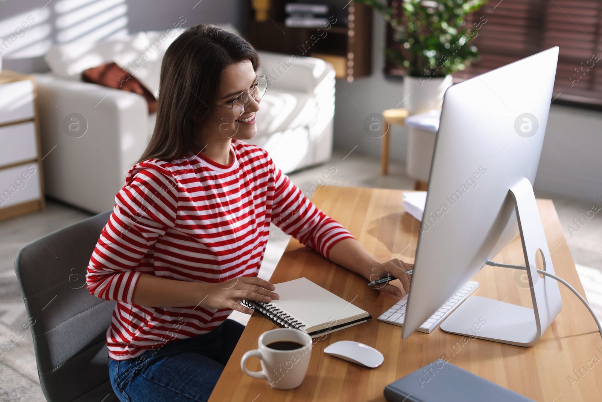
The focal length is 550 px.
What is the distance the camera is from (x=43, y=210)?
9.99 ft

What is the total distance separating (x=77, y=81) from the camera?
3.04 m

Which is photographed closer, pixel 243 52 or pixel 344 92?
pixel 243 52

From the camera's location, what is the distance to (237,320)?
85.1 inches

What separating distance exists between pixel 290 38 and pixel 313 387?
3.66 metres

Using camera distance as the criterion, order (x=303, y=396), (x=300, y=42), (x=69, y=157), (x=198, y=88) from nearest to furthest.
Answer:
(x=303, y=396)
(x=198, y=88)
(x=69, y=157)
(x=300, y=42)

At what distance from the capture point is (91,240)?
1.10 metres

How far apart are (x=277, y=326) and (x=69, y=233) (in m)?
0.46

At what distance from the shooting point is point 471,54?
330cm

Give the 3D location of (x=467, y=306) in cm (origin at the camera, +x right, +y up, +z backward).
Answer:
(31, -20, -103)

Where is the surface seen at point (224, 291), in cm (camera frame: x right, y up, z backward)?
(-13, -16, -97)

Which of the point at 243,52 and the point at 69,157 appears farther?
the point at 69,157

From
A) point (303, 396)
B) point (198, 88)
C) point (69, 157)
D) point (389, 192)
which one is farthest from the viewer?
point (69, 157)

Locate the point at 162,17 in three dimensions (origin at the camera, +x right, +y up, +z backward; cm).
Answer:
(-98, 129, -389)

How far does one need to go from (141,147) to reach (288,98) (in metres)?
1.02

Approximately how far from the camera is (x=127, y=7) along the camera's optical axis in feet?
12.0

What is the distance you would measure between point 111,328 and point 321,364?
47cm

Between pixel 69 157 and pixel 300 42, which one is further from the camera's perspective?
pixel 300 42

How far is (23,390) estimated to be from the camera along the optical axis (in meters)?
1.70

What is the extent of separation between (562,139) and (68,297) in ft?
10.5

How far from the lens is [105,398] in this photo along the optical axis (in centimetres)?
110

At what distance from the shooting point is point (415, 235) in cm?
131

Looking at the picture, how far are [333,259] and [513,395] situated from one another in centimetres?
49
